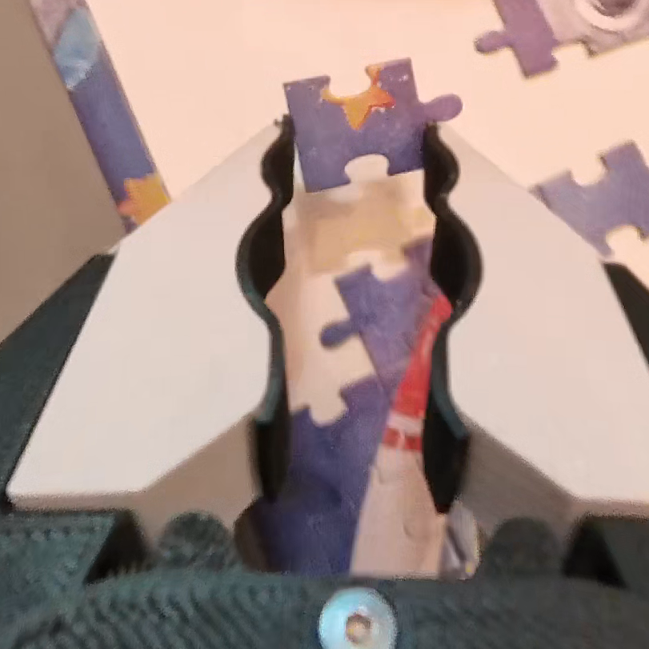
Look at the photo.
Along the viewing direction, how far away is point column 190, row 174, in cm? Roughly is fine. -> 17
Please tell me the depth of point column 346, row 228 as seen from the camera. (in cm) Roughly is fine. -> 18
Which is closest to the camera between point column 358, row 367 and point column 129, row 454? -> point column 129, row 454
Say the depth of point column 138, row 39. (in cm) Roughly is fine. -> 17
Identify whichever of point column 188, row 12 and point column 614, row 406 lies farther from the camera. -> point column 188, row 12
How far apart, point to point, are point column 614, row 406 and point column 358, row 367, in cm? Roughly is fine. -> 11
